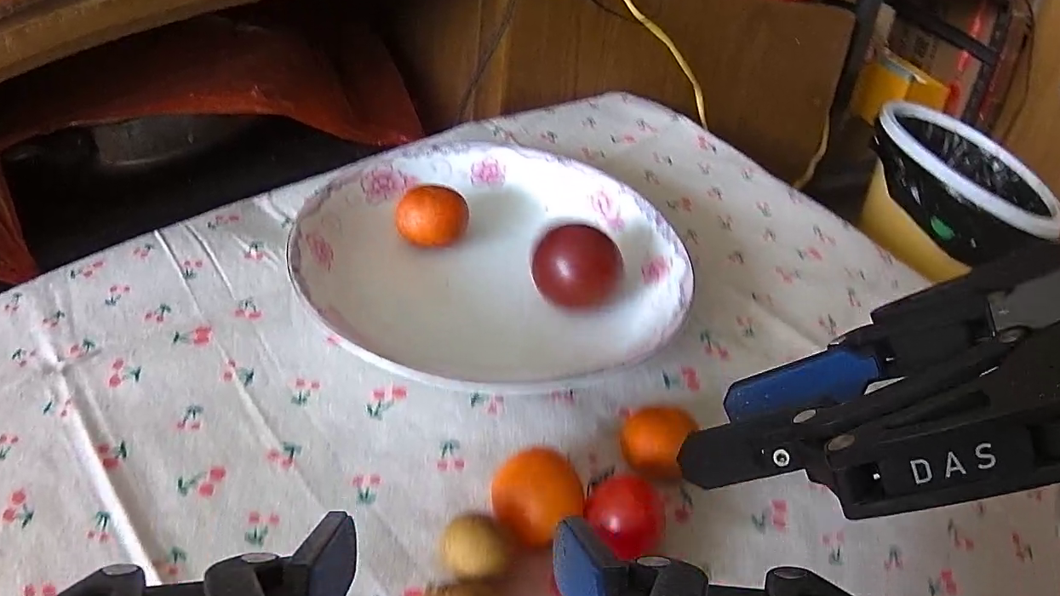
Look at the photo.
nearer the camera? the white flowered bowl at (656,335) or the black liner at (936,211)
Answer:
The white flowered bowl.
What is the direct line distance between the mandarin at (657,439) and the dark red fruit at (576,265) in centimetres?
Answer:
8.4 cm.
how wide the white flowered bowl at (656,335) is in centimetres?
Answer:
17.9 cm.
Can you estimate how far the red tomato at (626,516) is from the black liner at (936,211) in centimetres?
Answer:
56.0 cm.
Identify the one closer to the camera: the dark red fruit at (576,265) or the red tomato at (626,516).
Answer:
The red tomato.
